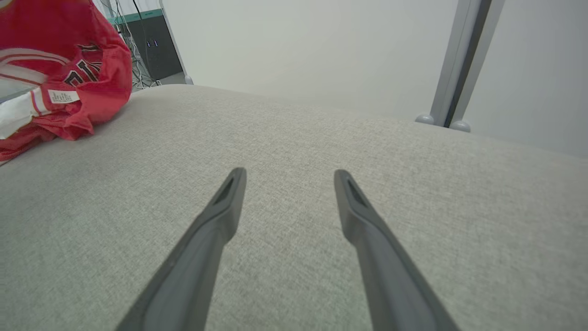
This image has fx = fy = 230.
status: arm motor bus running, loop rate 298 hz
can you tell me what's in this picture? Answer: an open two-fingered gripper over a grey, fabric-like surface, with a crumpled red and white cloth item at the left, a pale wall or panel behind, and grey metal uprights at the right.
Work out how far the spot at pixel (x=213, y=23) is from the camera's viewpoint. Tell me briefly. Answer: Somewhere near 759mm.
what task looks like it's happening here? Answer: it's not certain, but it could be a cloth handling task, since some fabric is lying on the surface near an open gripper.
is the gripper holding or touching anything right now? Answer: no, there's nothing between its fingers and it doesn't seem to be touching anything.
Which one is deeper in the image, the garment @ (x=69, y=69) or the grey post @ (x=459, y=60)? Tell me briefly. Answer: Looks like the grey post.
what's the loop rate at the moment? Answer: the loop rate is 298 hz.
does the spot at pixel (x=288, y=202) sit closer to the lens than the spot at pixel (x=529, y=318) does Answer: No
